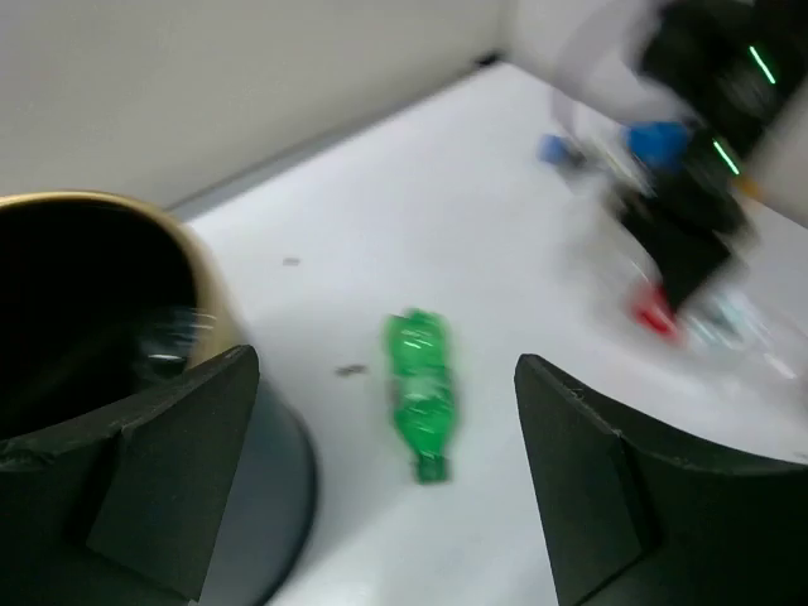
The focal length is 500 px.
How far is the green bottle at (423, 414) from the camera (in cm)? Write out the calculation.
Physical size: about 16.0 cm
Edge pixels: (413, 309), (431, 483)
Apparent size = sqrt((431 - 413)^2 + (483 - 309)^2) = 175 px
Distance from the camera = focal length * physical size / apparent size = 500 * 16.0 / 175 = 45.7 cm
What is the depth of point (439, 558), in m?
0.402
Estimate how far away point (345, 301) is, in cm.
55.1
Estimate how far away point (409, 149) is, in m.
0.700
